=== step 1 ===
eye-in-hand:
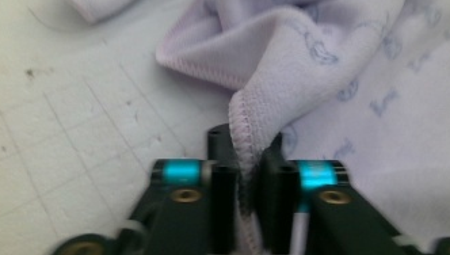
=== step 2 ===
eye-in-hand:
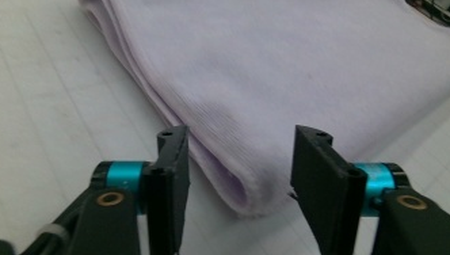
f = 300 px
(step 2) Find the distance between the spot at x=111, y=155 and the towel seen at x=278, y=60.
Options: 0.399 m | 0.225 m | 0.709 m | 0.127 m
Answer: 0.127 m
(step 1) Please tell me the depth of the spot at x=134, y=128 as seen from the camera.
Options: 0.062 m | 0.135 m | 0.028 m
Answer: 0.135 m
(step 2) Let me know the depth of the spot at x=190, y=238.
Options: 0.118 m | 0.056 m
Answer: 0.118 m
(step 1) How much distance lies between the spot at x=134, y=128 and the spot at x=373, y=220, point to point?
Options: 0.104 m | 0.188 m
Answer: 0.104 m
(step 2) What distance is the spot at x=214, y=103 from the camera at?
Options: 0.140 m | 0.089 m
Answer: 0.140 m
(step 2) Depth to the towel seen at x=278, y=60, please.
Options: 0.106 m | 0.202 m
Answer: 0.202 m
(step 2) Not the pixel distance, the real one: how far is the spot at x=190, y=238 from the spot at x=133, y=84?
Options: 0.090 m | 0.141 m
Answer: 0.090 m
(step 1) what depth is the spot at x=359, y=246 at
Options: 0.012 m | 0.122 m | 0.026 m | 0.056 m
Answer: 0.056 m
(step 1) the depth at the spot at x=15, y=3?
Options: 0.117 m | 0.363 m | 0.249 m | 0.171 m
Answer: 0.171 m
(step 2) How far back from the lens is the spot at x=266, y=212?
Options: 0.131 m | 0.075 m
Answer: 0.131 m
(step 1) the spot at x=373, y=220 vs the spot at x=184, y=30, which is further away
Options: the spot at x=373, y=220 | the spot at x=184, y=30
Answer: the spot at x=184, y=30
